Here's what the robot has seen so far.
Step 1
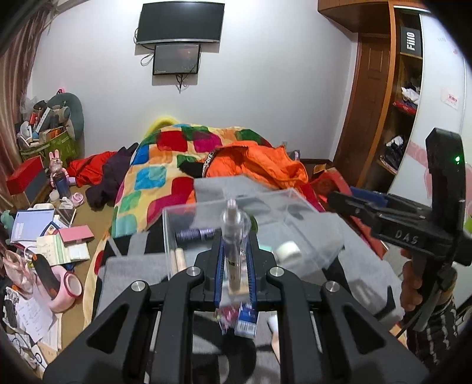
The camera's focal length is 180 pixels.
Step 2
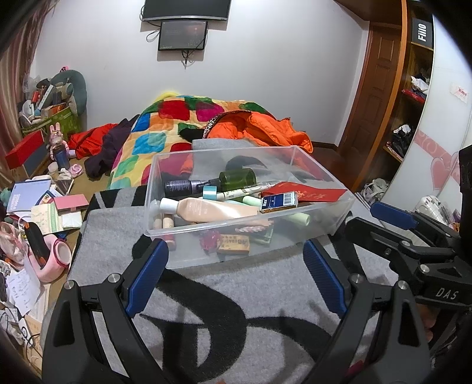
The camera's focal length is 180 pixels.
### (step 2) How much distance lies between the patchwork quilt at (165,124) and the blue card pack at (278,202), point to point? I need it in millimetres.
Around 655 millimetres, point to point.

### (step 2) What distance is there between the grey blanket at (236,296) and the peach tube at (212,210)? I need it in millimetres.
Straight line: 113 millimetres.

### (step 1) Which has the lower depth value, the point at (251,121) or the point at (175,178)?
The point at (175,178) is the nearer one.

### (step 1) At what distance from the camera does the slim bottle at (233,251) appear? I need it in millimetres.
Around 110 millimetres.

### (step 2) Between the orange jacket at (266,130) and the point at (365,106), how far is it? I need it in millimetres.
Around 2053 millimetres.

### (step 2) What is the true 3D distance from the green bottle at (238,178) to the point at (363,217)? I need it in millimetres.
Just about 259 millimetres.

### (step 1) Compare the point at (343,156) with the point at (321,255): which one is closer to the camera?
Going with the point at (321,255).

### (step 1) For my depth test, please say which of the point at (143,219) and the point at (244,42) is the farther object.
The point at (244,42) is more distant.

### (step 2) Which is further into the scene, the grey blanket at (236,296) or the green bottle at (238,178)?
The green bottle is the farther one.

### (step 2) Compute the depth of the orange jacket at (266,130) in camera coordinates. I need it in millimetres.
That's 532 millimetres.

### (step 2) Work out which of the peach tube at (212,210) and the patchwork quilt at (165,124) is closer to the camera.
The peach tube.

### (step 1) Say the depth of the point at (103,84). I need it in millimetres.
Approximately 1103 millimetres.

